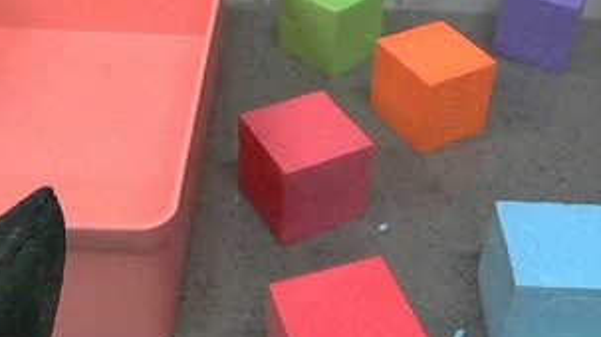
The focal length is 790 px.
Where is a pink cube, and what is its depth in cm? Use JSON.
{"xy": [306, 157], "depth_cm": 46.0}
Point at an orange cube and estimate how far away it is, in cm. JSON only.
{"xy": [433, 78], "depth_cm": 53.7}
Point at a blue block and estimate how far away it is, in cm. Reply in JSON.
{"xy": [552, 276], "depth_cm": 38.9}
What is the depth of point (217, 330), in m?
0.43
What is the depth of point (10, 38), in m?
0.66
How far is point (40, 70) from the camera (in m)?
0.62
